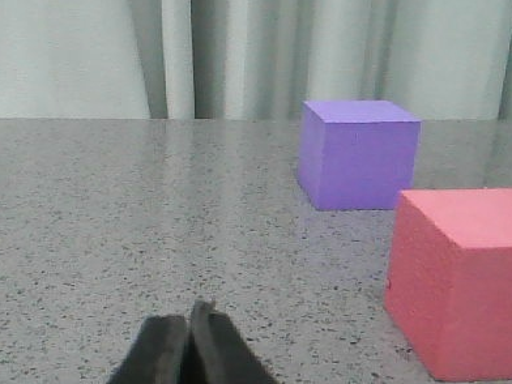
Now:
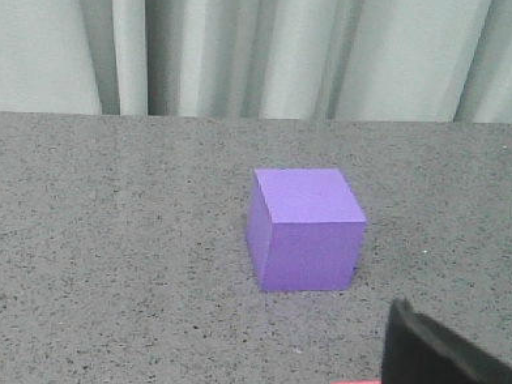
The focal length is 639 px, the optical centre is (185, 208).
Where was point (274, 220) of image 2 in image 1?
[327, 120]
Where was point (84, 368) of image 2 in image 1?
[140, 252]
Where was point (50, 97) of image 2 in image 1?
[102, 103]
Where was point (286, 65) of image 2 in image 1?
[326, 67]
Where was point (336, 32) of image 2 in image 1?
[371, 38]
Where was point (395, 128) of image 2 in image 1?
[439, 122]
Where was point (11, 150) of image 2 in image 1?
[65, 137]
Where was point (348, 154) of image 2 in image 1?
hidden
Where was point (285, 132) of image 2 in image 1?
hidden
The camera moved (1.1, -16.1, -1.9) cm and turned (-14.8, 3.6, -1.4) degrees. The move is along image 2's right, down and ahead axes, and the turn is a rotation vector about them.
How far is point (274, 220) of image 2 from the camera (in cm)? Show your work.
Match in image 1: (327, 120)
Lens distortion: small
Corrected for the turn = (327, 120) rotated by (14.8, -3.6, 1.4) degrees = (298, -53)
Parallax in y = -53 - 220 = -273 px
Pixels from centre = -53 - 208 = -261 px
Depth = (focal length * move down - pixels from centre * move ahead) / parallax = (639 * (-16.1) - (-261) * (-1.9)) / (-273) = (-10287.9 - 495.9) / (-273) = -10783.8 / (-273) = 39.5 cm
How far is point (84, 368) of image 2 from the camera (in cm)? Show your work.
Match in image 1: (140, 252)
Lens distortion: small
Corrected for the turn = (140, 252) rotated by (14.8, -3.6, 1.4) degrees = (99, 83)
Parallax in y = 83 - 368 = -285 px
Pixels from centre = 83 - 208 = -125 px
Depth = (focal length * move down - pixels from centre * move ahead) / parallax = (639 * (-16.1) - (-125) * (-1.9)) / (-285) = (-10287.9 - 237.5) / (-285) = -10525.4 / (-285) = 36.9 cm
